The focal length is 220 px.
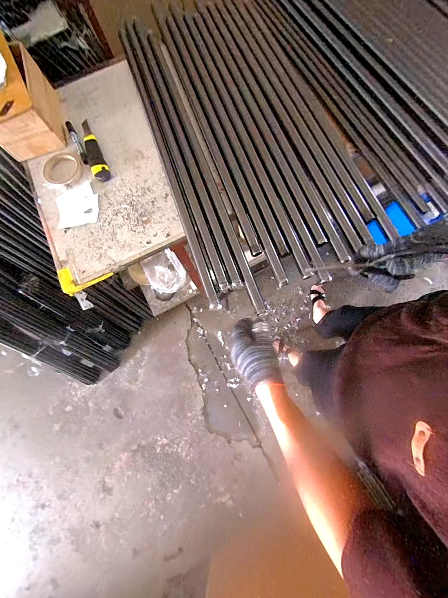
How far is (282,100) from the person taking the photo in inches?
21.33

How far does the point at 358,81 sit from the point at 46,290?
116.6 cm

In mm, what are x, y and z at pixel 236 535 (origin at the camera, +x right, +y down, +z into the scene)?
(59, 1123, 1044)

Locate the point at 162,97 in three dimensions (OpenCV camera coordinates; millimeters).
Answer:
(-154, -507, 554)

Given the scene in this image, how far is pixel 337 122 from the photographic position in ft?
1.706

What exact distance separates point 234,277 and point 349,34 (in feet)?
2.149

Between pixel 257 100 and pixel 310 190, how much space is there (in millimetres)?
282

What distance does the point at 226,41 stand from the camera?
0.592 m

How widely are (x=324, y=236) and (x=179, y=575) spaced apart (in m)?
1.596

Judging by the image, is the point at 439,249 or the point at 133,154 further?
the point at 133,154

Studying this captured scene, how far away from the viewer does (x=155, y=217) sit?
19.94 inches

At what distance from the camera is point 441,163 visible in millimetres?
456

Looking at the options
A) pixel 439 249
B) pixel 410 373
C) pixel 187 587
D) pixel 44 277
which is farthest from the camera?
pixel 187 587

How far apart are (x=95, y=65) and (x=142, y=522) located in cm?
225.9

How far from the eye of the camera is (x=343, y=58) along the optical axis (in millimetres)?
527

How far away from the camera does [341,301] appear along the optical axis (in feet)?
3.957

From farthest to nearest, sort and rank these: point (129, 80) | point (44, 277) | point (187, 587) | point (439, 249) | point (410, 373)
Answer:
point (187, 587), point (44, 277), point (129, 80), point (439, 249), point (410, 373)

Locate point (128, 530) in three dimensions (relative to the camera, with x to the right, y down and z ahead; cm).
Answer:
(-46.2, 111.9, 106.3)

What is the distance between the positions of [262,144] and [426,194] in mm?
367

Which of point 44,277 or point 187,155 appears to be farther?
point 44,277

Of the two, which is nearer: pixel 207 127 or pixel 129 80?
pixel 207 127

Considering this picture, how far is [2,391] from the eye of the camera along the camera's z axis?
1.205 meters

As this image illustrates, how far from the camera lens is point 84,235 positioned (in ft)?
1.646
